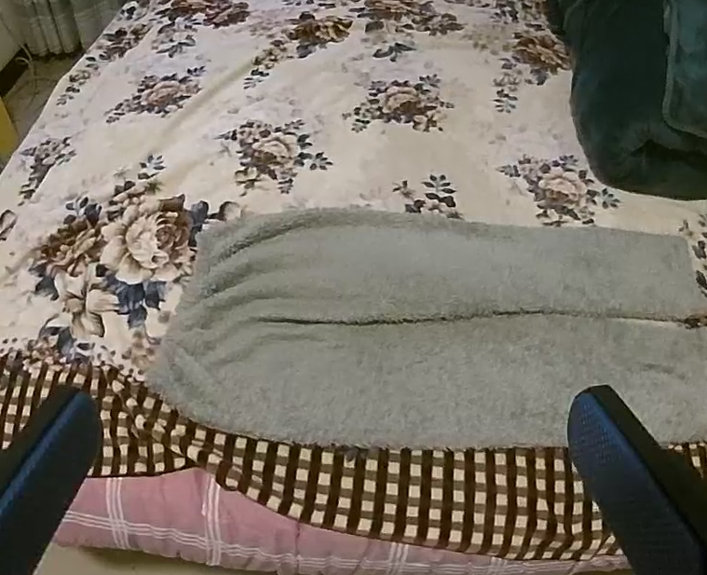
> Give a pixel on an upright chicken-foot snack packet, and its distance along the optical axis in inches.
no upright chicken-foot snack packet in view
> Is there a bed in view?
yes
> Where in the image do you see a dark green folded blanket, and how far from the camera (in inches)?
700,75, 34.1 inches
